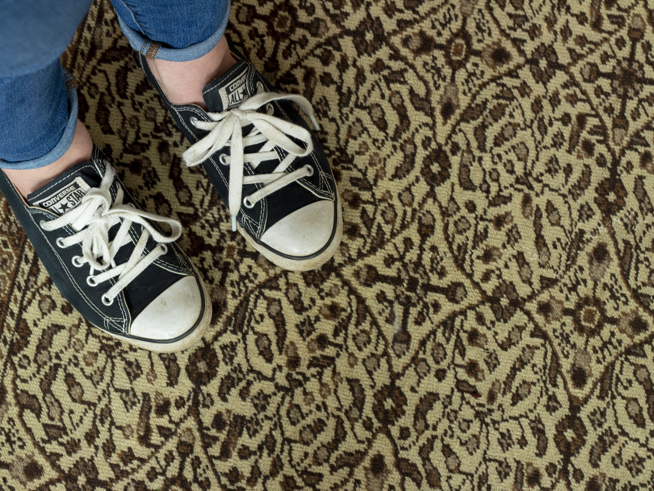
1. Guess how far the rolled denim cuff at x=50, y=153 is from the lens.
45.2 cm.
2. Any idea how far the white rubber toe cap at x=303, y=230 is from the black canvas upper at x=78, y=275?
21.3 cm.
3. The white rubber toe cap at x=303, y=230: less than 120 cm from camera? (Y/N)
Y.
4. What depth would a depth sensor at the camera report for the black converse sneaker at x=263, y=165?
54.2 cm.
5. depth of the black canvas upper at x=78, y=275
52.6 cm.
